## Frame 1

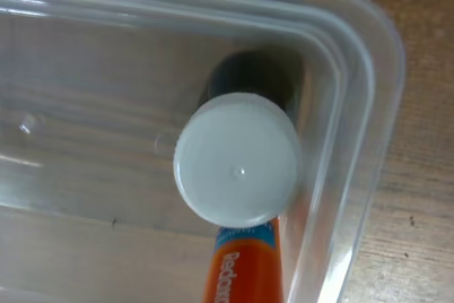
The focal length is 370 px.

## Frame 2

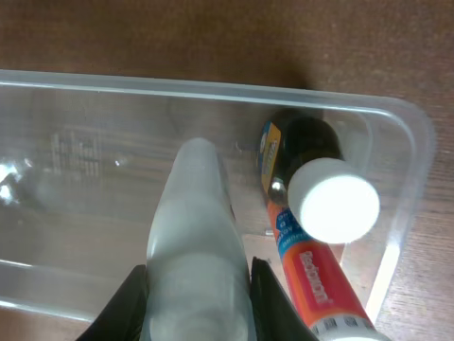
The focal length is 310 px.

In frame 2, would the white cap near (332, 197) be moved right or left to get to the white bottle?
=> Left
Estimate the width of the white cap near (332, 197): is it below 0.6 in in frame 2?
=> No
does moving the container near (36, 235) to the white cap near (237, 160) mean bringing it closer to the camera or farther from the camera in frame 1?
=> Closer
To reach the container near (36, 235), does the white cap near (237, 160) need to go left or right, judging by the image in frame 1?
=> Left
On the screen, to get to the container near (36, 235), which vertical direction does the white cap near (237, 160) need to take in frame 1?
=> Down
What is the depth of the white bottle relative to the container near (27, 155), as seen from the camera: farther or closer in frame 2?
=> Closer
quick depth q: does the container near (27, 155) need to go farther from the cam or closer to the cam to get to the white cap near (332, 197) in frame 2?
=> Closer
